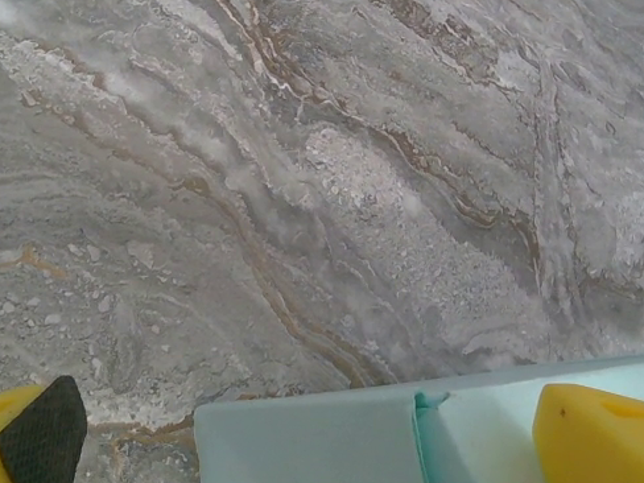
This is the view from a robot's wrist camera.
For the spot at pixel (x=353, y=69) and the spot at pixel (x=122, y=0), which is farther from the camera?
spot at pixel (x=353, y=69)

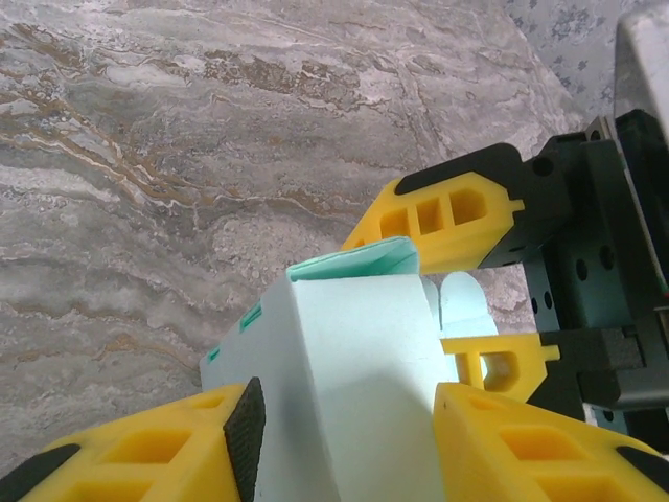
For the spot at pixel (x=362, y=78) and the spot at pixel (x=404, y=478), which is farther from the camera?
spot at pixel (x=362, y=78)

